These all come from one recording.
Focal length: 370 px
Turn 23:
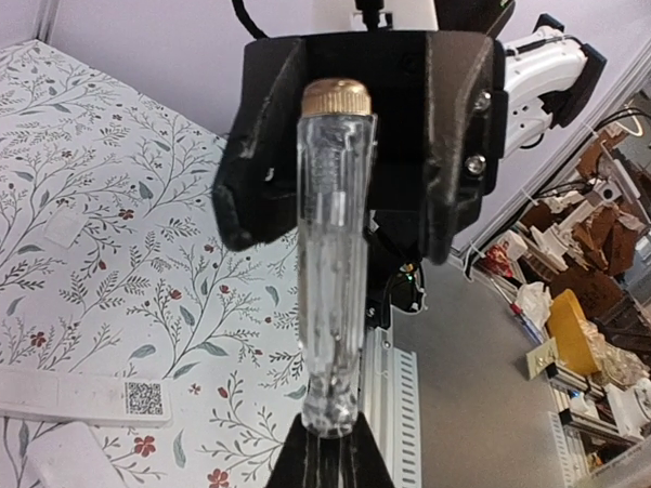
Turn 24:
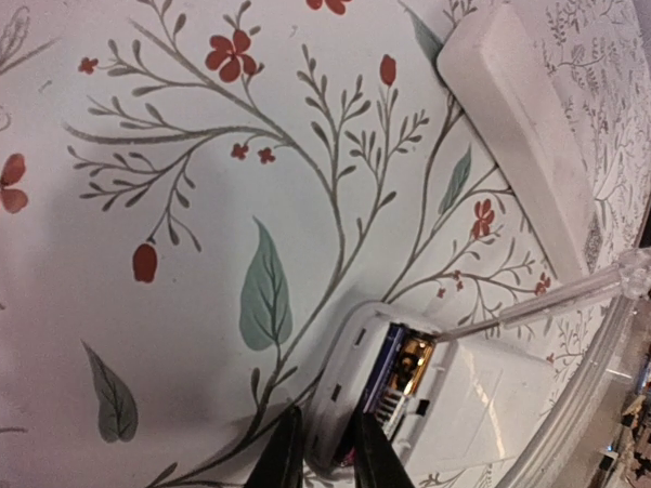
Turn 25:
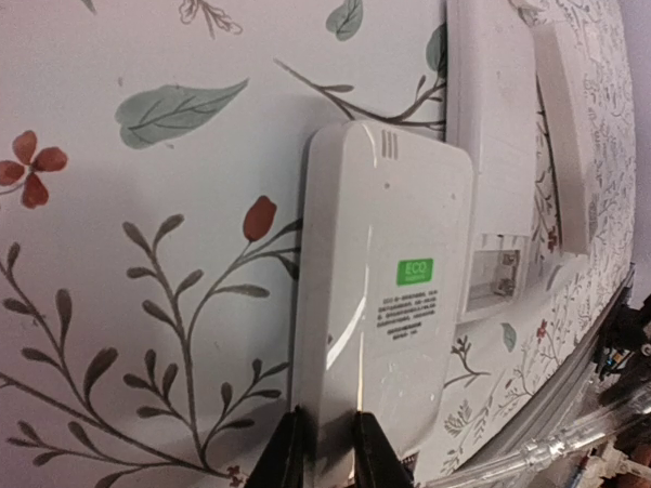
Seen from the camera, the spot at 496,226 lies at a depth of 12.4 centimetres.
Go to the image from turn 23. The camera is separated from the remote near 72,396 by 20.6 centimetres.
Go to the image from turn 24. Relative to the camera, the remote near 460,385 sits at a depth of 10.8 centimetres.
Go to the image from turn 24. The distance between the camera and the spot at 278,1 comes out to 7.8 centimetres.
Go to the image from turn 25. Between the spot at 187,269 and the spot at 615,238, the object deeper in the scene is the spot at 615,238.
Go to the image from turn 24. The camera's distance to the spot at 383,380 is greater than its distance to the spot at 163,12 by 3.1 centimetres.
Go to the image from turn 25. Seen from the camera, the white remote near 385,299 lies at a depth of 9.2 centimetres.
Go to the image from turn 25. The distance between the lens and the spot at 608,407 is 9.7 centimetres.
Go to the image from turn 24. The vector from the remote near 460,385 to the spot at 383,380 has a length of 3.2 centimetres.
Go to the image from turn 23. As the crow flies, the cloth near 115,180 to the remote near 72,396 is 27.6 centimetres.
